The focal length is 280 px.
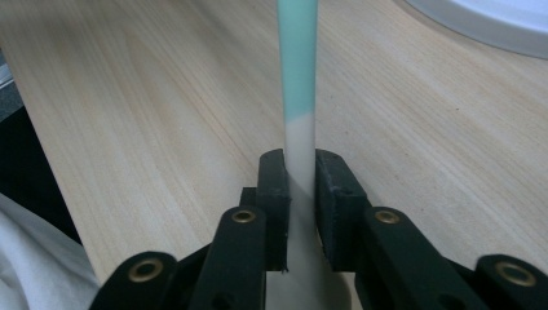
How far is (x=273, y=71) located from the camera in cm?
13.8

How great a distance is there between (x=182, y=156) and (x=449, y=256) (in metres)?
0.114

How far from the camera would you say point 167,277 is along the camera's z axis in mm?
53

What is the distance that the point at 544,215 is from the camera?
0.102m

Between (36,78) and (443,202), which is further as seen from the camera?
(36,78)

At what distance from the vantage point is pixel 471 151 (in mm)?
113

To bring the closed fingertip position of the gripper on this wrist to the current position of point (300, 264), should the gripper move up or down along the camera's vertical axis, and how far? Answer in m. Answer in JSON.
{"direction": "down", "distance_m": 0.025}

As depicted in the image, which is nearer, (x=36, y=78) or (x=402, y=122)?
(x=402, y=122)

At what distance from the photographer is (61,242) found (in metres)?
0.179

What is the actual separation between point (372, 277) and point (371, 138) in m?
0.070

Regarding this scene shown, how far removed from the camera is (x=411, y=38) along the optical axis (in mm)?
134

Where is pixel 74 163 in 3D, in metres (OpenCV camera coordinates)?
(-0.096, 0.004, 0.135)

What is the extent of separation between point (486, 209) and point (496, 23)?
0.079 meters

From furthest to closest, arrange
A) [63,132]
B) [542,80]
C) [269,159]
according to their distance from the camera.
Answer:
[63,132]
[542,80]
[269,159]

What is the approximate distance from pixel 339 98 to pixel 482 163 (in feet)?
0.206

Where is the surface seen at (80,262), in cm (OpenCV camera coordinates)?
(-11.9, 6.7, 17.2)

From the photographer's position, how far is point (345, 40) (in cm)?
13.8

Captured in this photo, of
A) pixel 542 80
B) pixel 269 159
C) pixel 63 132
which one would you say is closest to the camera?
pixel 269 159

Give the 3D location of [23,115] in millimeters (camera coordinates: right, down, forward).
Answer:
(-221, -36, 248)

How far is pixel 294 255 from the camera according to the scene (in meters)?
0.086

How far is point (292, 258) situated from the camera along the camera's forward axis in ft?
0.282

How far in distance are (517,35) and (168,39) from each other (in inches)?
6.51

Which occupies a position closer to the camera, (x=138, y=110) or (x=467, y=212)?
(x=467, y=212)

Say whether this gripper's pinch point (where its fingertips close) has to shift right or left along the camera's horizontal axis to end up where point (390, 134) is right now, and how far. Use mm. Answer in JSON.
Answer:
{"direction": "right", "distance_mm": 41}

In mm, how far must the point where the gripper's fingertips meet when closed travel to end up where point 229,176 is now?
30

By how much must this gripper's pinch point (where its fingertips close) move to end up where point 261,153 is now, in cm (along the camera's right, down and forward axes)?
(-1.4, -0.9, 1.1)

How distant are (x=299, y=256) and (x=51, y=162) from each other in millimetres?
131
